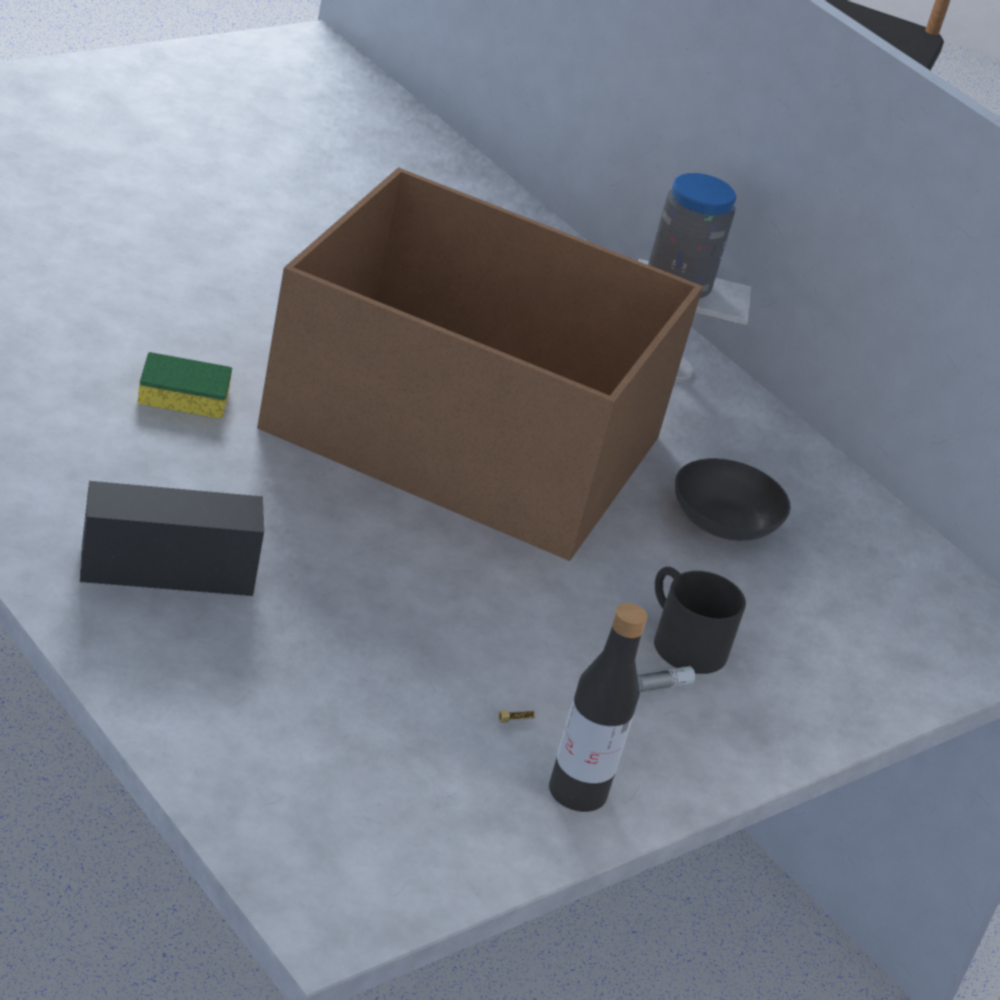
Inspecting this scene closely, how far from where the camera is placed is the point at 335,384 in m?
2.56

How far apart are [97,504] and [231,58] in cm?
123.5

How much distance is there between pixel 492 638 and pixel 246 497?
0.30m

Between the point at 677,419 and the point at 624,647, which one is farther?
the point at 677,419

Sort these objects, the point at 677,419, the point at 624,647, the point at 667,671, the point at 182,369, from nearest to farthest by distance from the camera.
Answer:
1. the point at 624,647
2. the point at 667,671
3. the point at 182,369
4. the point at 677,419

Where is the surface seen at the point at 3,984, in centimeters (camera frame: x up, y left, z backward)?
(-57.6, 59.0, -270.0)

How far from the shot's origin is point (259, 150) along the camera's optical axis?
3.16 m

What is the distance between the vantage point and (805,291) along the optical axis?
2827mm

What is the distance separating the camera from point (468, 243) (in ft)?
9.01

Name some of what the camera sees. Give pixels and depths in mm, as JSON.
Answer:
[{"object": "bolt", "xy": [515, 715], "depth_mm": 2310}, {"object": "block", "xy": [171, 538], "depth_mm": 2333}]

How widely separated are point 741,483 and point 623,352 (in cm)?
21.2

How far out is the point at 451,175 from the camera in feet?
10.54

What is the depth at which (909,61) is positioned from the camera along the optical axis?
2622mm

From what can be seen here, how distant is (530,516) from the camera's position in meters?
2.54

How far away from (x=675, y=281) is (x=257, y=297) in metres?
0.55

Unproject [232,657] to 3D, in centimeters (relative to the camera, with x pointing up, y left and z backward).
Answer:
(-16.0, 27.2, -230.8)

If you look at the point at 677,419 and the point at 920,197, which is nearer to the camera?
the point at 920,197

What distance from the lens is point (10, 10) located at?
470.7cm
